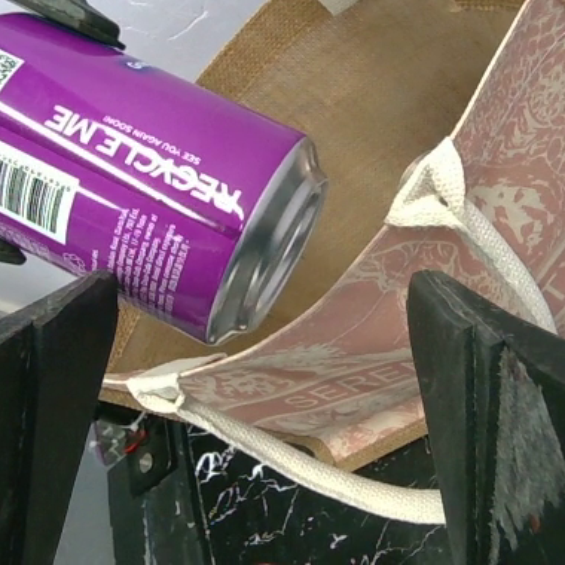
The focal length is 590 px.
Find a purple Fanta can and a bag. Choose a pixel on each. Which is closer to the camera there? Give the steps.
Purple Fanta can: pixel (94, 159), depth ~ 14.3 cm
Bag: pixel (504, 147), depth ~ 22.8 cm
Compare the depths: 14.3 < 22.8
Closer: purple Fanta can
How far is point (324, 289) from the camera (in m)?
0.49
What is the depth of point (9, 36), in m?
0.15
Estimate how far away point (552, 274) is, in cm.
28.4
